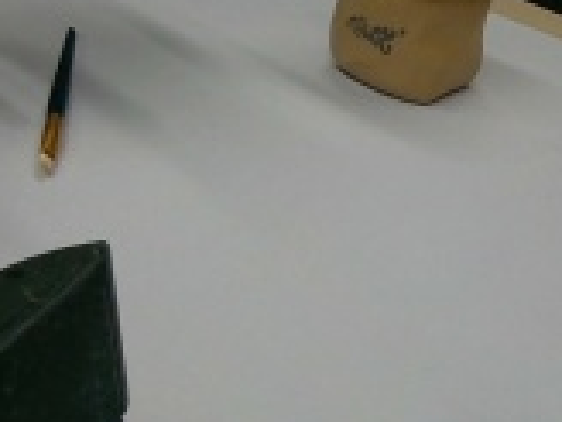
Depth check: is pixel (255, 337) in front of pixel (5, 42) from the camera's point of view? Reply YES or NO. Answer: YES
Assess if pixel (15, 334) is at a larger distance from the camera than pixel (145, 190). Reply YES or NO. Answer: NO
Between pixel (200, 324) and pixel (94, 344), which is nearer the lens? Use a full sentence. Answer: Of pixel (94, 344) and pixel (200, 324), the shallower in depth is pixel (94, 344).
Estimate how far from the lens pixel (248, 269) is. (Unit: meters) Use a full sentence. Answer: The z-distance from the camera to pixel (248, 269) is 0.277 meters.
